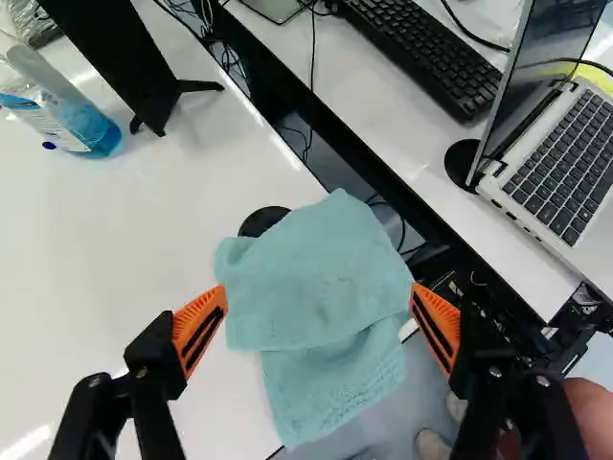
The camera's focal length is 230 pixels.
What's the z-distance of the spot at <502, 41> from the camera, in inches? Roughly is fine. I'd estimate 15 in.
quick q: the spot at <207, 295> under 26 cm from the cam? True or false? True.
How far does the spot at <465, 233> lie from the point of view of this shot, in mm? Close to 285 mm.
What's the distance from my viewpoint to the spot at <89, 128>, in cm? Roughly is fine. Depth: 29 cm.
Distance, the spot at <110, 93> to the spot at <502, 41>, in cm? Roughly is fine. It comes to 67 cm.
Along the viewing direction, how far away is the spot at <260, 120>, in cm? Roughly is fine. It's roughly 35 cm from the lens.
